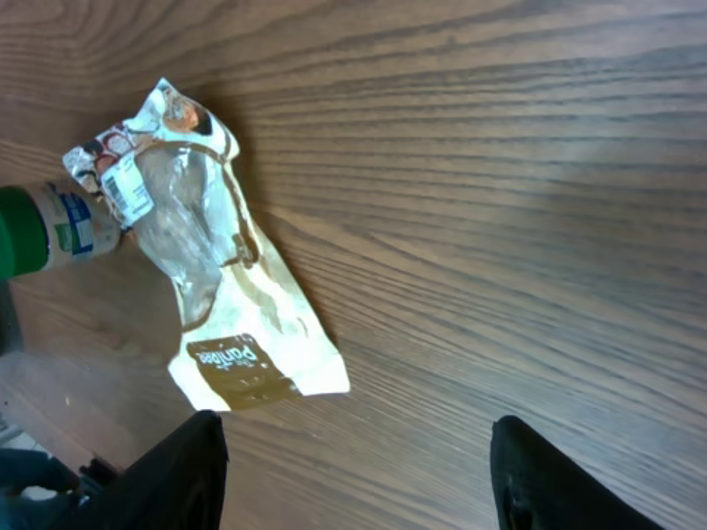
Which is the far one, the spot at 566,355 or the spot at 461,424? The spot at 461,424
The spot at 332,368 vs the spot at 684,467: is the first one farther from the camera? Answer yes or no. Yes
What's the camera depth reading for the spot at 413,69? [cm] 23.0 cm
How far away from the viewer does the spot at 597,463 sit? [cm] 23.3 cm
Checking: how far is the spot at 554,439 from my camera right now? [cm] 24.2 cm
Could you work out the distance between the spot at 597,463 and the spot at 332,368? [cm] 16.0 cm
